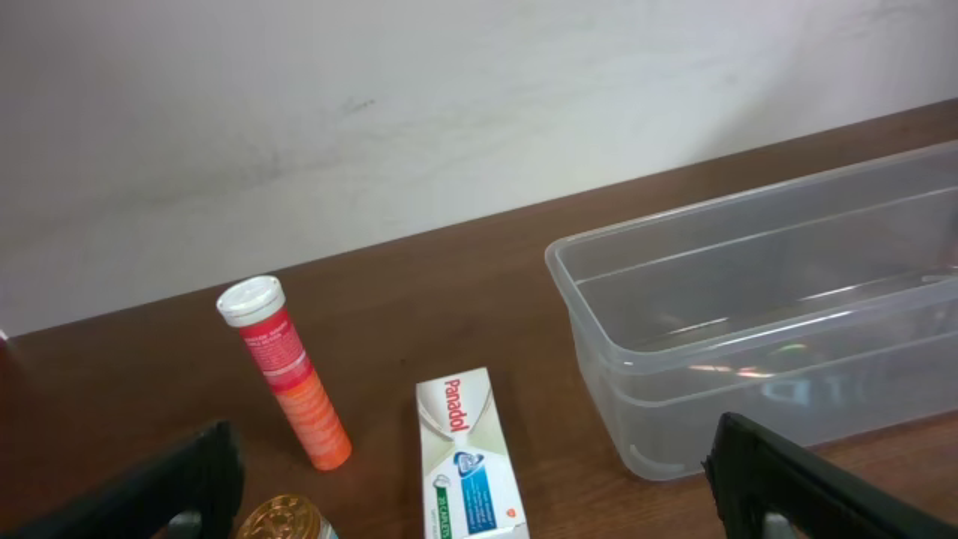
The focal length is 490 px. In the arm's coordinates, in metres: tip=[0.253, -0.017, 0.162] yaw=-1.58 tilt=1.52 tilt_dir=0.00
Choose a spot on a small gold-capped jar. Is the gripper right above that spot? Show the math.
Small gold-capped jar: at (285, 518)
Where the gripper would land: below the picture
Offset right in the picture ≈ -0.119 m
Offset up in the picture ≈ 0.077 m
Picture right, in the arm's axes = (cos(yaw), sin(yaw)) = (cos(-1.58), sin(-1.58)) = (-0.009, -1.000)
Picture up, in the arm's axes = (-sin(yaw), cos(yaw)) = (1.000, -0.009)
Move = offset right × picture right + offset up × picture up = -0.119 × (-0.009, -1.000) + 0.077 × (1.000, -0.009) = (0.078, 0.118) m
New position = tip + move = (0.253, -0.017) + (0.078, 0.118) = (0.331, 0.101) m
Distance to move = √(0.078² + 0.118²) = 0.141 m
Lined up (within 0.02 m)? 0.141 ≥ 0.02, so no
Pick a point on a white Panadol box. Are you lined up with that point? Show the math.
White Panadol box: at (470, 491)
Where the gripper would land: below the picture
Offset right in the picture ≈ -0.034 m
Offset up in the picture ≈ 0.100 m
Picture right, in the arm's axes = (cos(yaw), sin(yaw)) = (cos(-1.58), sin(-1.58)) = (-0.009, -1.000)
Picture up, in the arm's axes = (-sin(yaw), cos(yaw)) = (1.000, -0.009)
Move = offset right × picture right + offset up × picture up = -0.034 × (-0.009, -1.000) + 0.100 × (1.000, -0.009) = (0.100, 0.033) m
New position = tip + move = (0.253, -0.017) + (0.100, 0.033) = (0.353, 0.016) m
Distance to move = √(0.100² + 0.033²) = 0.105 m
Lined up (within 0.02 m)? 0.105 ≥ 0.02, so no
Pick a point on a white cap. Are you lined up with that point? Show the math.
White cap: at (250, 300)
Where the gripper would land: below the picture
Offset right in the picture ≈ -0.129 m
Offset up in the picture ≈ 0.147 m
Picture right, in the arm's axes = (cos(yaw), sin(yaw)) = (cos(-1.58), sin(-1.58)) = (-0.009, -1.000)
Picture up, in the arm's axes = (-sin(yaw), cos(yaw)) = (1.000, -0.009)
Move = offset right × picture right + offset up × picture up = -0.129 × (-0.009, -1.000) + 0.147 × (1.000, -0.009) = (0.148, 0.128) m
New position = tip + move = (0.253, -0.017) + (0.148, 0.128) = (0.401, 0.111) m
Distance to move = √(0.148² + 0.128²) = 0.196 m
Lined up (within 0.02 m)? 0.196 ≥ 0.02, so no
